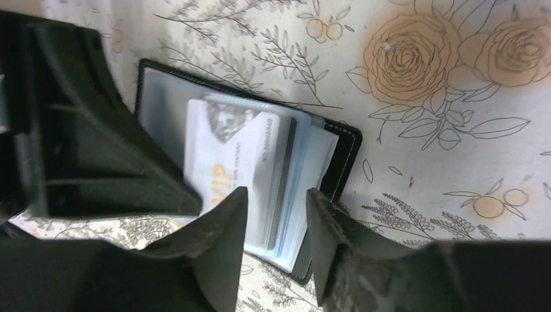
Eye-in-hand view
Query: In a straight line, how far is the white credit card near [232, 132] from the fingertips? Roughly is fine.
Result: ~4 cm
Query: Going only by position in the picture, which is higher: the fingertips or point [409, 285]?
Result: the fingertips
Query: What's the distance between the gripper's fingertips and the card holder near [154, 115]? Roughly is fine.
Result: ~12 cm
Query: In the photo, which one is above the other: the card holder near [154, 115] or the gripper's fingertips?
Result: the card holder near [154, 115]
